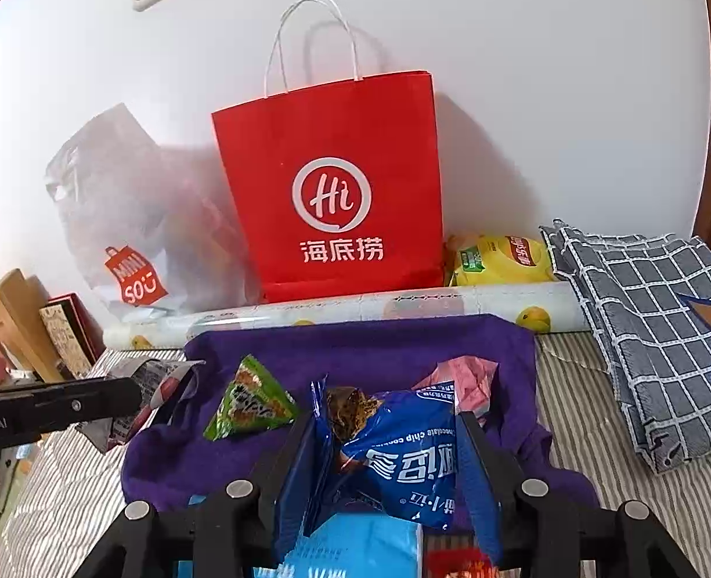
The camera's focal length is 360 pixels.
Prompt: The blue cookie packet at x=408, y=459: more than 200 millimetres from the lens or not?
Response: no

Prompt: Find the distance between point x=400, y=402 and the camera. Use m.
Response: ~0.111 metres

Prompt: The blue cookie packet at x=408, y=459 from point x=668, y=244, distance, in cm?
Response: ~49.0 centimetres

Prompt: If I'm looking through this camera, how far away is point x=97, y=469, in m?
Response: ~0.281 metres

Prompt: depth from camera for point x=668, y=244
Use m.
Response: ~0.344 metres

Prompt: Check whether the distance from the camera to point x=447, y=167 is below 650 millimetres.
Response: yes

